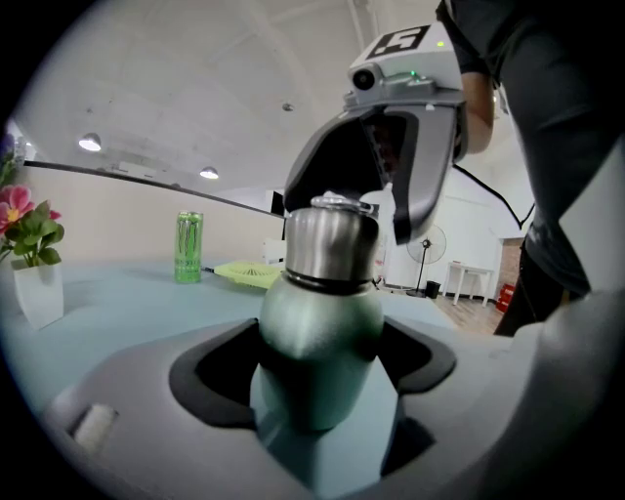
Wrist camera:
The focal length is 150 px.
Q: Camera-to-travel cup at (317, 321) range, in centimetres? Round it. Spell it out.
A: Eight centimetres.
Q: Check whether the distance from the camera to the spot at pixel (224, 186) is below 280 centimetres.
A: No.
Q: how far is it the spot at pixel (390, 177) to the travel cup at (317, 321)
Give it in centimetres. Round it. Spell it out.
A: Fifteen centimetres.
